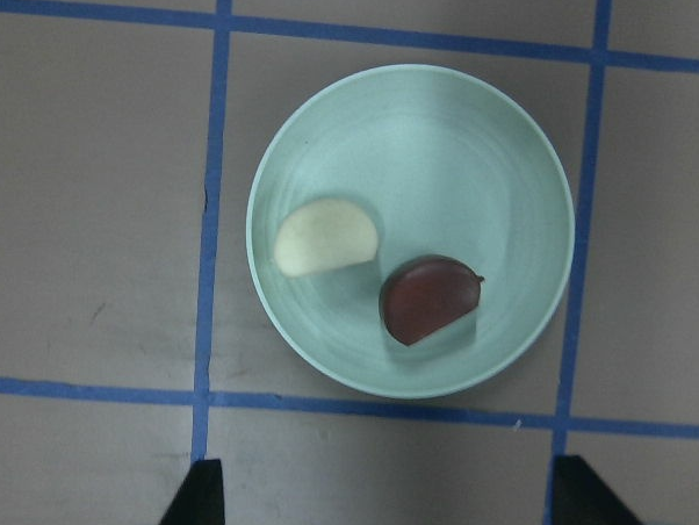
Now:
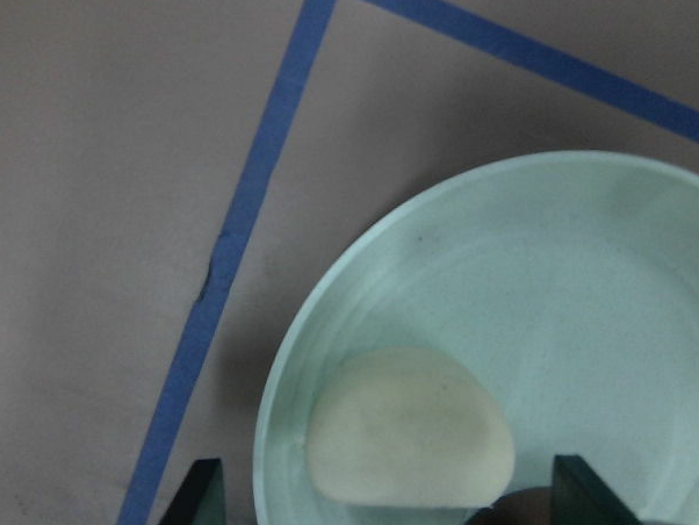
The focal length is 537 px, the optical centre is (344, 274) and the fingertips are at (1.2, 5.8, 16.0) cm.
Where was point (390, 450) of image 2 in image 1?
[312, 240]
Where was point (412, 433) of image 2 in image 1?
[320, 229]
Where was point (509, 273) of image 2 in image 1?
[362, 148]
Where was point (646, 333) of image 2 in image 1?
[448, 160]
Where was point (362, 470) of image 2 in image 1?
[302, 255]
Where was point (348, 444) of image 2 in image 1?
[291, 244]
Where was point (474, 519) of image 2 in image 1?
[387, 282]
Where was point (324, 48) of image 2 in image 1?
[231, 61]
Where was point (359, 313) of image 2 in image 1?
[288, 191]
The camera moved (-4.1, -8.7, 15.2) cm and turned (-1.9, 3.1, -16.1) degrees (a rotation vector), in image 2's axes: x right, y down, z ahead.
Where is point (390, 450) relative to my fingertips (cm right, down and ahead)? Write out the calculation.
In image 1: (312, 240)
Lens distortion: small
With the camera's turn undone = (312, 240) rotated by (1.9, -3.1, 16.1) degrees = (296, 210)
Shift in y = 210 - 450 = -240 px
Pixels from centre = 210 - 274 = -64 px
Depth = (focal length * move down - pixels from centre * move ahead) / shift = (537 * (-8.7) - (-64) * 15.2) / (-240) = (-4671.9 - (-972.8)) / (-240) = -3699.1 / (-240) = 15.4 cm
Right of the camera = (x - centre x) * depth / focal length = (390 - 344) * 15.4 / 537 = 1.3 cm
Down from the camera = (y - centre y) * depth / focal length = (450 - 274) * 15.4 / 537 = 5.0 cm
Offset = (right, down, depth) - fingertips = (1.3, 5.0, 15.4) - (1.2, 5.8, 16.0) = (0.1, -0.8, -0.6) cm
If I closed now, would that point be between the fingertips? yes
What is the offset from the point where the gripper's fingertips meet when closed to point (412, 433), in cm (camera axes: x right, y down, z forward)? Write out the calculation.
In image 1: (320, 229)
Lens distortion: small
With the camera's turn undone = (320, 229) rotated by (1.9, -3.1, 16.1) degrees = (307, 202)
Shift in y = 202 - 433 = -231 px
Pixels from centre = 202 - 274 = -72 px
Depth = (focal length * move down - pixels from centre * move ahead) / shift = (537 * (-8.7) - (-72) * 15.2) / (-231) = (-4671.9 - (-1094.4)) / (-231) = -3577.5 / (-231) = 15.5 cm
Right of the camera = (x - centre x) * depth / focal length = (412 - 344) * 15.5 / 537 = 2.0 cm
Down from the camera = (y - centre y) * depth / focal length = (433 - 274) * 15.5 / 537 = 4.6 cm
Offset = (right, down, depth) - fingertips = (2.0, 4.6, 15.5) - (1.2, 5.8, 16.0) = (0.8, -1.2, -0.5) cm
If I closed now, would that point be between the fingertips? maybe
